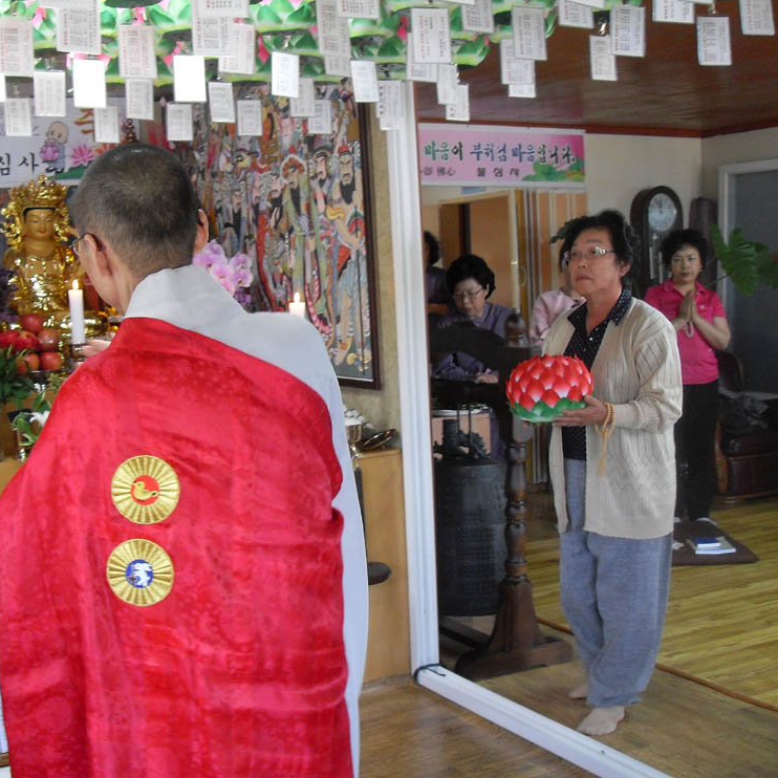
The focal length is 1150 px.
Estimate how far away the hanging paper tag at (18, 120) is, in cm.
388.2
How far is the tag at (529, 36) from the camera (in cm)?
284.9
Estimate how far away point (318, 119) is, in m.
3.628
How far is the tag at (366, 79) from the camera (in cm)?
355.3
